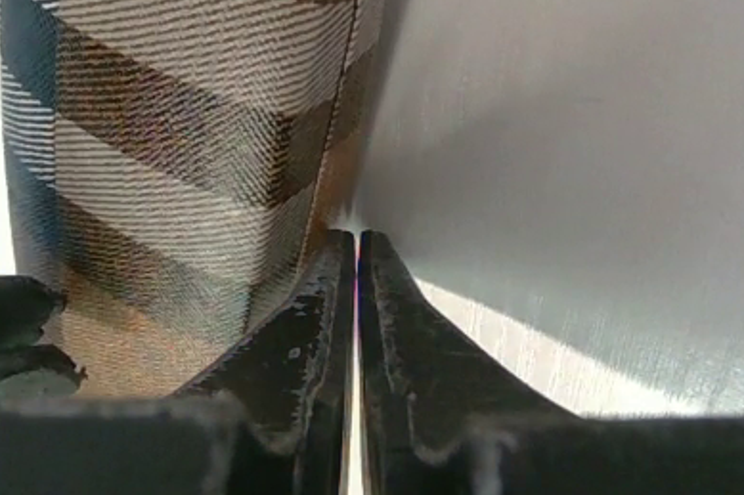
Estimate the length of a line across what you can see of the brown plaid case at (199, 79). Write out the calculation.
Real size ≈ 5.9 cm
Edges: (2, 79), (366, 79)
Size in pixels = 366 - 2 = 364 px
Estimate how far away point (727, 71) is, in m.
0.102
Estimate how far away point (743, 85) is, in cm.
10.1
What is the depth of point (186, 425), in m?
0.033
